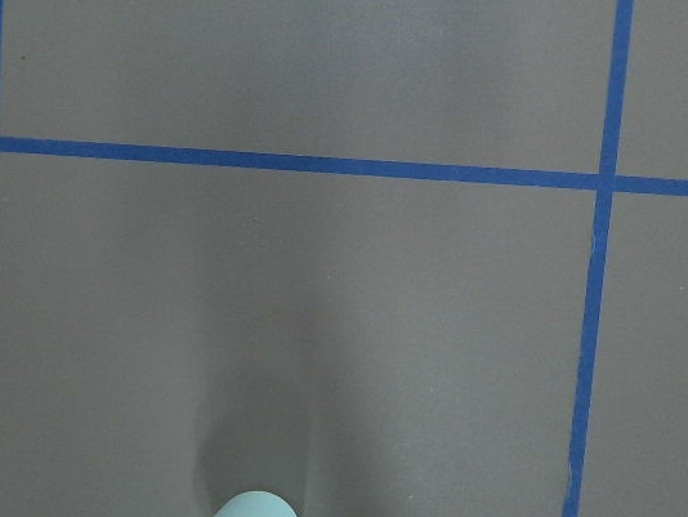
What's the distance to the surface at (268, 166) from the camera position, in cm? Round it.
39cm
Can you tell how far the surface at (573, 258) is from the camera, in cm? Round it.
38cm
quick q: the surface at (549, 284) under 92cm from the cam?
yes
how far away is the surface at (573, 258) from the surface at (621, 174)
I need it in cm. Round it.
6cm
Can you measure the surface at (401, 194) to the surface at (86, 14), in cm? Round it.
24cm
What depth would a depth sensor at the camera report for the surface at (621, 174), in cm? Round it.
37cm
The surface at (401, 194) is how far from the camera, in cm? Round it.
38cm
